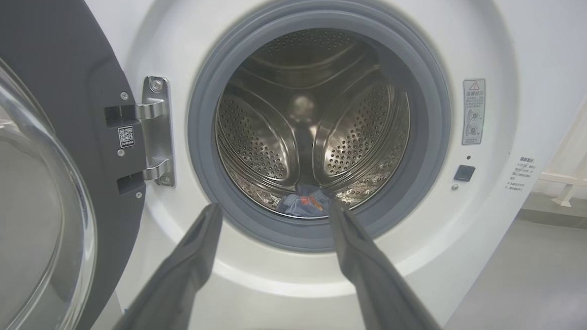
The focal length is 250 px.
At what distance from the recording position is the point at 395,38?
0.259m

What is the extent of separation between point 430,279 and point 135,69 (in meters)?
0.486

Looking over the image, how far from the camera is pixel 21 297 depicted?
17.5 centimetres

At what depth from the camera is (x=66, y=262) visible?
192mm

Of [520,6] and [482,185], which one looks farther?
[482,185]

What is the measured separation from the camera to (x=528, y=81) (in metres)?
0.267

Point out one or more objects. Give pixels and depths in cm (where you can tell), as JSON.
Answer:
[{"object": "steel hinge", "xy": [158, 131], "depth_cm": 28.3}, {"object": "glass bowl", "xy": [13, 199]}]

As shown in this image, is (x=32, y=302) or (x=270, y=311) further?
(x=270, y=311)

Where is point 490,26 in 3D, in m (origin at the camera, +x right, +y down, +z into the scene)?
(0.203, -0.143, 0.253)

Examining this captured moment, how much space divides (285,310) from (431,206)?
278 mm

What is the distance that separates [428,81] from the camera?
10.96 inches

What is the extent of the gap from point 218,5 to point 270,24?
0.056 metres

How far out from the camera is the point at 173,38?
9.88 inches

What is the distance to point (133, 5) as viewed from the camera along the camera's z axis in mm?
221

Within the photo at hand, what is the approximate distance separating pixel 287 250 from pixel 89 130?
0.962 feet

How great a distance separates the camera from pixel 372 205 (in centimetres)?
38.3

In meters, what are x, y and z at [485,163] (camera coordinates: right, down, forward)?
(0.247, -0.002, 0.322)

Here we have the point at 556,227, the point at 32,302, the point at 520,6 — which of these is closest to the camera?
the point at 32,302
